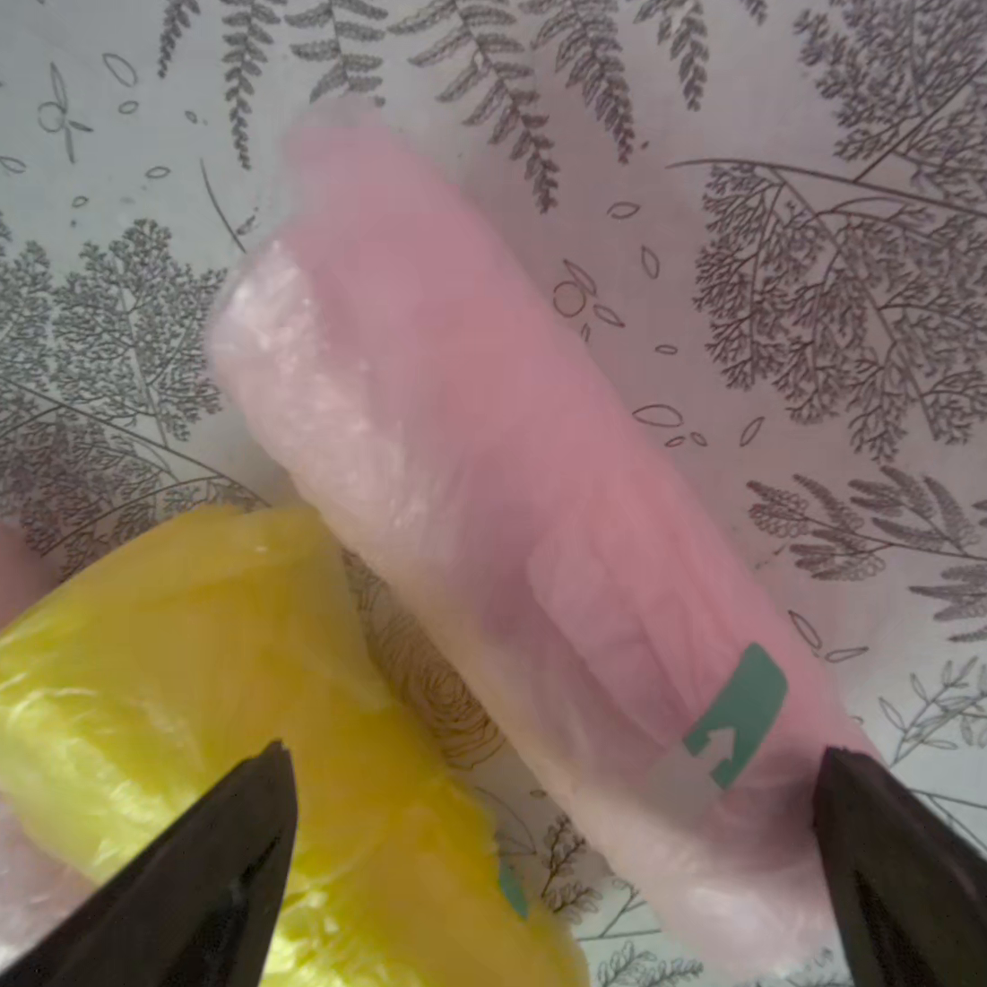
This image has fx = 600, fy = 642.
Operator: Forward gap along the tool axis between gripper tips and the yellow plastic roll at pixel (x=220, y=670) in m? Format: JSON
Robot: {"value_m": 0.022}
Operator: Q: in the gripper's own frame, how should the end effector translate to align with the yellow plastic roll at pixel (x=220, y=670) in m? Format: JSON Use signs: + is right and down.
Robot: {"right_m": -0.063, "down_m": -0.002}
